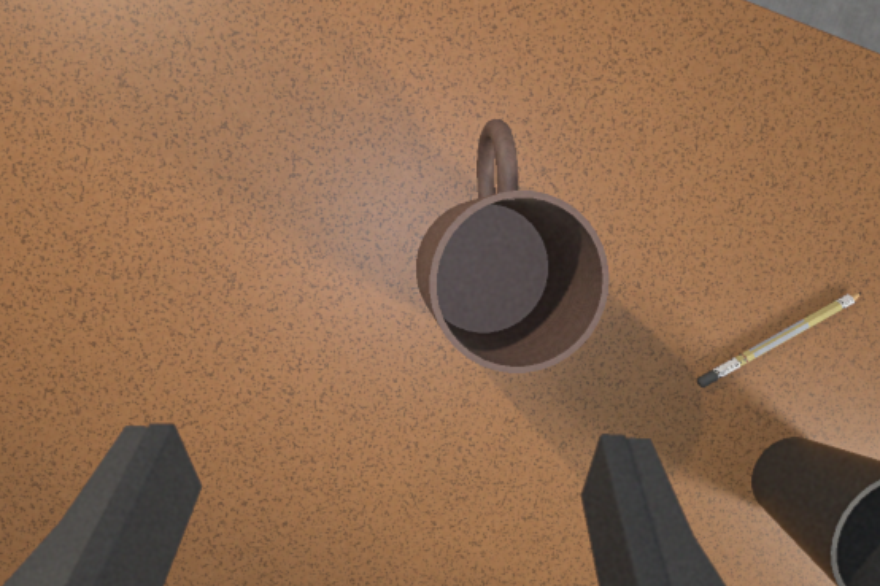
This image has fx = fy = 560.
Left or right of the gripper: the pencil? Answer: right
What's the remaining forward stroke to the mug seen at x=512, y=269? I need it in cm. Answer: About 19.9 centimetres.
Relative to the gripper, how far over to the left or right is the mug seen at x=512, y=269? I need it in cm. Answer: Estimate: 5.0 centimetres to the right.
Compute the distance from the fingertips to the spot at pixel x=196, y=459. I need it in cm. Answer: About 25.6 centimetres.
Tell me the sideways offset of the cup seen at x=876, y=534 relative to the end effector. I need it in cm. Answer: Roughly 27.4 centimetres to the right.
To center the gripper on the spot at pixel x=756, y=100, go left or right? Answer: Hmm, right.
